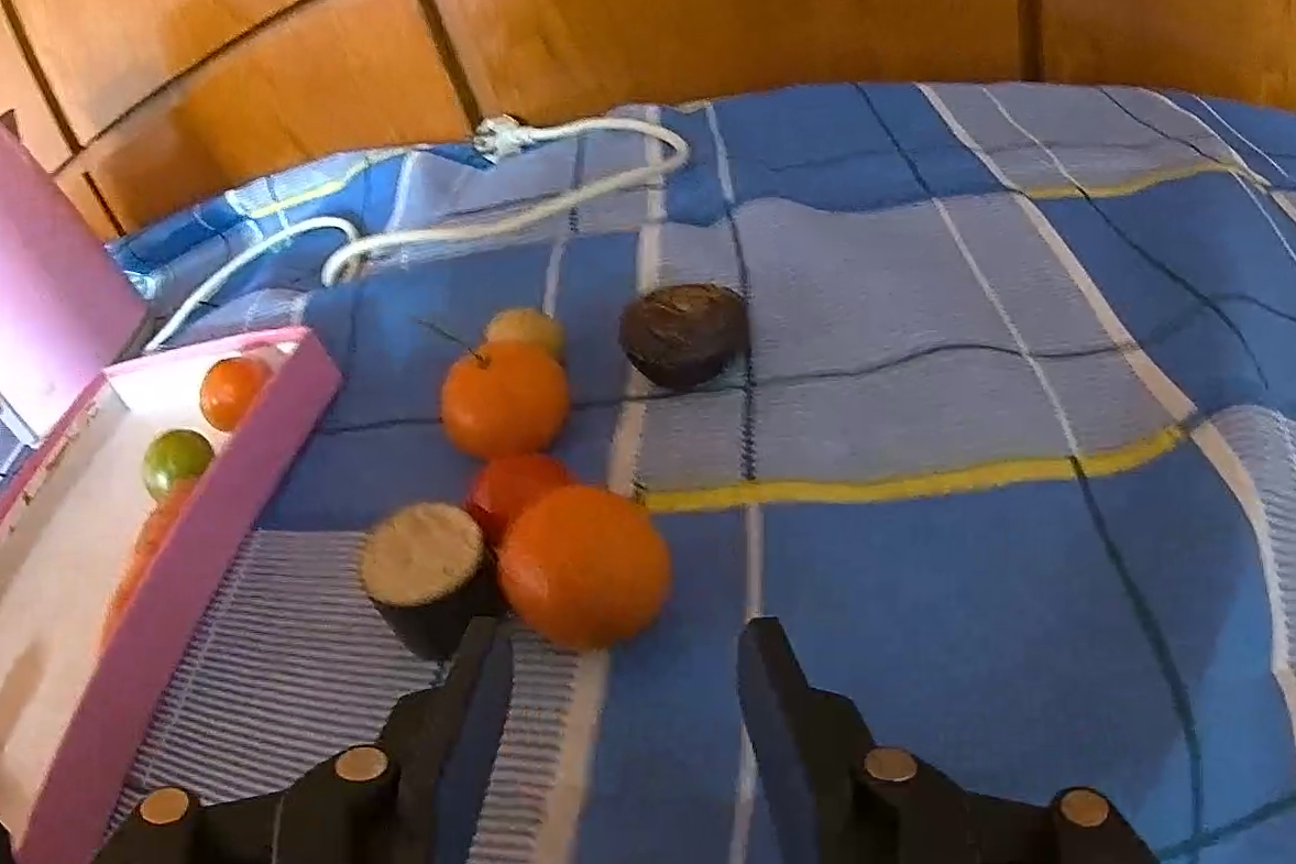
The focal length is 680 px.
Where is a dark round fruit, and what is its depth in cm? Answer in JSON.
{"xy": [683, 334], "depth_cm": 21.1}
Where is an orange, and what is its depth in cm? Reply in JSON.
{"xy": [580, 561], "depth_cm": 14.3}
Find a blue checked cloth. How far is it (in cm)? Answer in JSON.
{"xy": [1111, 452], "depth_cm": 15.4}
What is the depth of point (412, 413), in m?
0.247
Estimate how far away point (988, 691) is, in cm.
12.3
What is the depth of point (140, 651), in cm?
16.6
